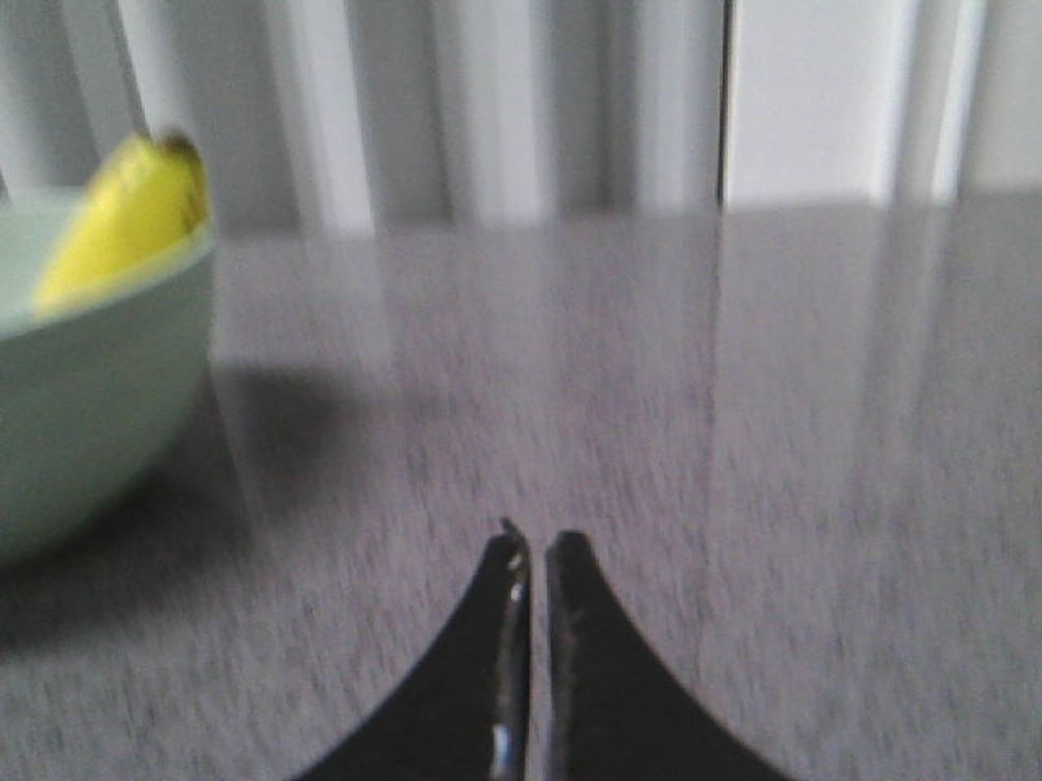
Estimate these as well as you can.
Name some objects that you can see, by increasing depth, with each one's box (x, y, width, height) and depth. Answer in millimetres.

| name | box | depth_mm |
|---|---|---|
| light green bowl | [0, 192, 213, 373] | 215 |
| yellow object | [33, 135, 175, 182] | 260 |

